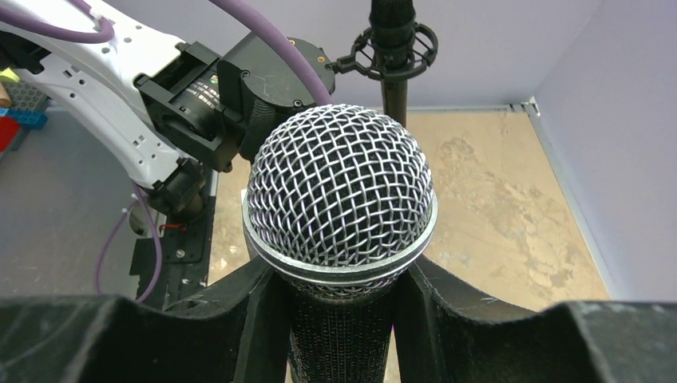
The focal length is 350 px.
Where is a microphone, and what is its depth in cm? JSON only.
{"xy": [339, 207], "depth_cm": 8.0}
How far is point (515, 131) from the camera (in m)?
0.80
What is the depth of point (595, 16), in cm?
67.4
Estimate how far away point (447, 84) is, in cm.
81.6
